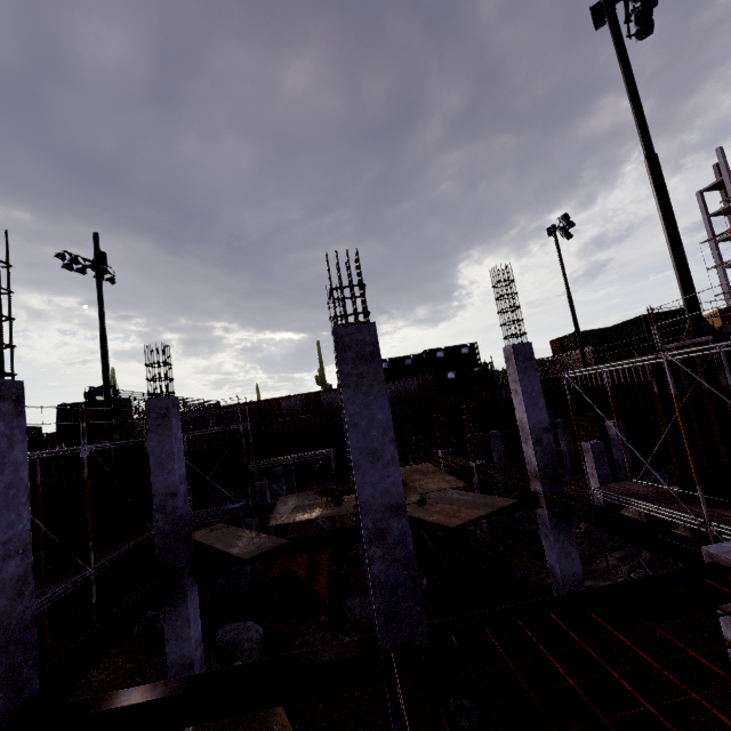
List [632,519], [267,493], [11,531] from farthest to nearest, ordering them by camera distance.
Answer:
[267,493]
[632,519]
[11,531]

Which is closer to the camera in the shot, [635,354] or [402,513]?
[402,513]

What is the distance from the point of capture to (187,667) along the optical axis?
8.73 meters

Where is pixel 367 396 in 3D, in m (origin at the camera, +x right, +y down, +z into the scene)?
(0.02, 0.42, 4.88)

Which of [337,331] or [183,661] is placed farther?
[183,661]

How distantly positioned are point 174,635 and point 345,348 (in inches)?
350

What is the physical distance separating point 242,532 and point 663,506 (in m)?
11.7

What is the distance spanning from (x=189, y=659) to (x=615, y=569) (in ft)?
42.4

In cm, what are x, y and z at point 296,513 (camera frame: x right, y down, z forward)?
(-222, 476, 1175)

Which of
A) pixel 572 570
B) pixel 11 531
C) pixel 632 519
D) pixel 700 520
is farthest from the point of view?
pixel 572 570

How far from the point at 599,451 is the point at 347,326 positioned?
14.9m

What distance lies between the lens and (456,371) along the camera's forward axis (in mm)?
38000

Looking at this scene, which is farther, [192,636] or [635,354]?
[635,354]

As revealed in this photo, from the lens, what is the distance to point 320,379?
156 feet

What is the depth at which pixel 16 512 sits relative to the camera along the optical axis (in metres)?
4.76

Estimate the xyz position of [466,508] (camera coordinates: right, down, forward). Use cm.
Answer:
(265, 376, 959)

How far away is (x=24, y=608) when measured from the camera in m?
4.67

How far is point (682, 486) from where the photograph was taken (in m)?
10.7

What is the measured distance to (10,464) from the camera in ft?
15.7

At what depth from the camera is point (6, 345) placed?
5031 millimetres

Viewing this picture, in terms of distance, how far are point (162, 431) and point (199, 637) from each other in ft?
17.3

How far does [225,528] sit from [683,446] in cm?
1396

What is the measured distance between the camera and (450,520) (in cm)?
891
